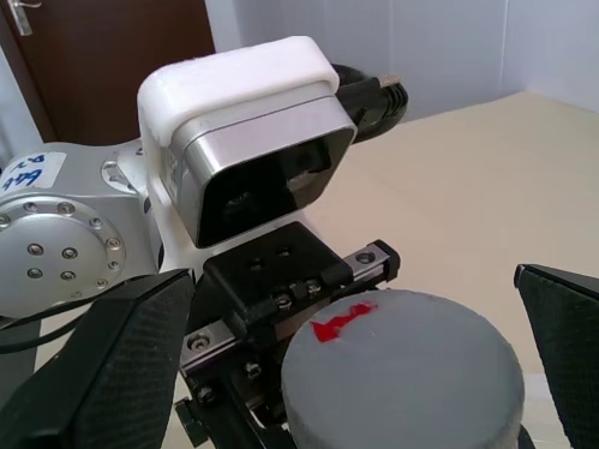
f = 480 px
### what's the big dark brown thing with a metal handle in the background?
a door

### Depth check: which is nearer the camera, the spot at 75,159 or the spot at 496,405?
the spot at 496,405

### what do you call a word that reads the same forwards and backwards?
a palindrome

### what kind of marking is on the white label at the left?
it has blue handwritten characters on it.

### Tell me which of the spot at 207,138 and the spot at 107,370 sits nearer to the lens.
the spot at 107,370

### Is the distance from the camera to the spot at 11,187 greater than the distance to the spot located at 405,384?
yes

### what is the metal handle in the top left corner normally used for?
it's used for opening and closing the door.

### If I'm looking through this camera, how far away is the spot at 6,322? Round it.
9 inches

